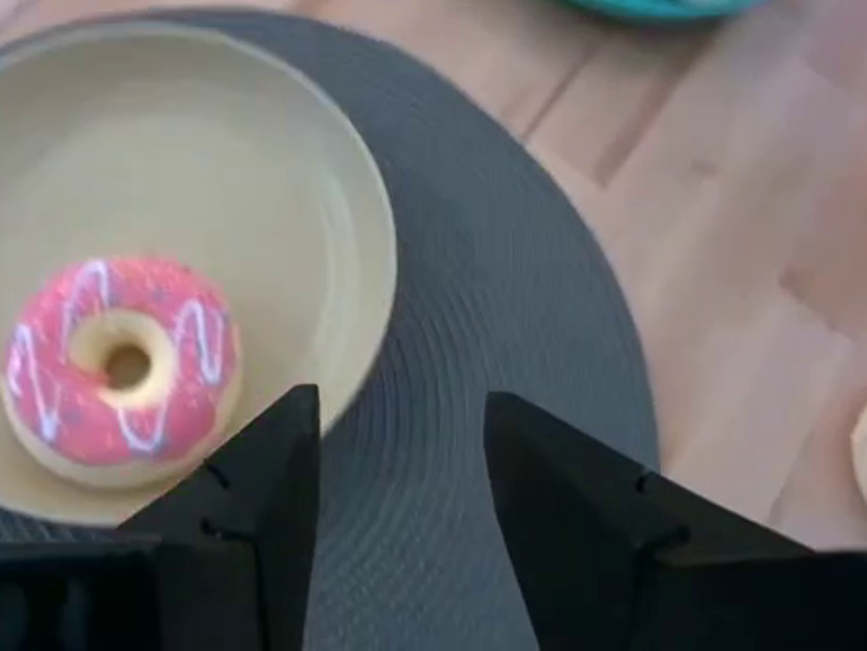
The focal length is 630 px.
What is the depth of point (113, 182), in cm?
26.3
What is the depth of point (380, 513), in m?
0.247
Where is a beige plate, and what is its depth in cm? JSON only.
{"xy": [135, 141], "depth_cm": 27.0}
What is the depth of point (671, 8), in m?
0.315
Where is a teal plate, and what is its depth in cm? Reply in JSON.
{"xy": [636, 0], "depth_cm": 31.5}
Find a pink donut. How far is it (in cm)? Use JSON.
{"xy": [117, 435], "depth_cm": 21.0}
